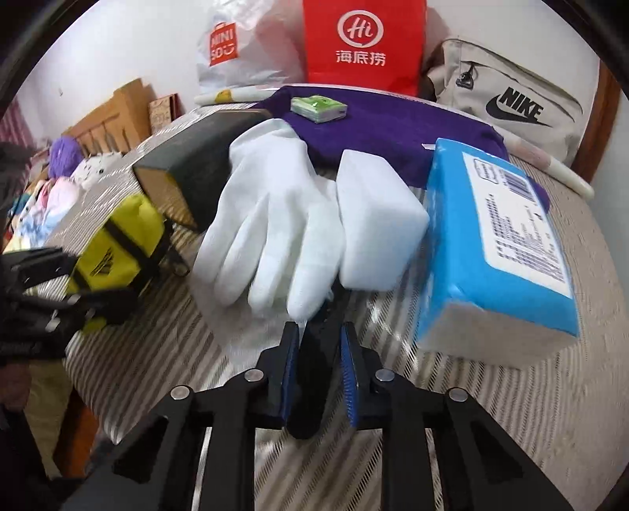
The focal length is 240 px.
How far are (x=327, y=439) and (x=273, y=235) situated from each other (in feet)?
0.361

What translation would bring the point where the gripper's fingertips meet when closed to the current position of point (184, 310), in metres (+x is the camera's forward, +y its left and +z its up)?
(0.012, 0.091, 0.008)

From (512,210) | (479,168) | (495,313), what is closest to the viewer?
(495,313)

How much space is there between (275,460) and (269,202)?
13.9 centimetres

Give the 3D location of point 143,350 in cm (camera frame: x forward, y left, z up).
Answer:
(12.3, 11.7, -5.5)

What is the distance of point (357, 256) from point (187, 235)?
0.146 metres

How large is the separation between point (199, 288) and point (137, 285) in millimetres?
45

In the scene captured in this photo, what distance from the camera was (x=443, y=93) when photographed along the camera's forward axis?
321 millimetres

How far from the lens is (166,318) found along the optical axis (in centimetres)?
13.7

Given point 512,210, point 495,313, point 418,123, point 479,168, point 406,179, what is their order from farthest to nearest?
point 418,123, point 406,179, point 479,168, point 512,210, point 495,313

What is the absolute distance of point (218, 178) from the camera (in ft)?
0.559

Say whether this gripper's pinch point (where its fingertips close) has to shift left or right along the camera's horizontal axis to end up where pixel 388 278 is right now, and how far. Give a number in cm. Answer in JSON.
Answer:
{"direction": "right", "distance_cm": 3.5}

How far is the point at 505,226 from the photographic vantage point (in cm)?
9.7

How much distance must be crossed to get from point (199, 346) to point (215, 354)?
0.040 ft

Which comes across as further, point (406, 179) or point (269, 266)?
point (406, 179)

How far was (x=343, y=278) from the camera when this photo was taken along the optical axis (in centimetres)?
12.2

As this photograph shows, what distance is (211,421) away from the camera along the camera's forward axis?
2.42 inches

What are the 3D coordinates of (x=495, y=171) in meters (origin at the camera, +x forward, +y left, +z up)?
(0.130, -0.126, 0.068)

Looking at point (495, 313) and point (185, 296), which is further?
point (185, 296)

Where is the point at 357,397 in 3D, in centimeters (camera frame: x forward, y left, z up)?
(7.0, -1.2, -4.3)

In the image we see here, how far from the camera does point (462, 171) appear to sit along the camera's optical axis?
12.8 cm

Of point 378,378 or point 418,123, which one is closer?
point 378,378

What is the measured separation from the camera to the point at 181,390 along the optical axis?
6.3 centimetres

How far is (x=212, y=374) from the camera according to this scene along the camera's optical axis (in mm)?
118

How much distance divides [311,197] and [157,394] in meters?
0.150

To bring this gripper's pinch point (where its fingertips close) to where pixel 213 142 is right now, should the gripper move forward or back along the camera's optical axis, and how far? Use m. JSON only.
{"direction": "forward", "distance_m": 0.026}

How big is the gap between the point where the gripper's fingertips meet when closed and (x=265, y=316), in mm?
33
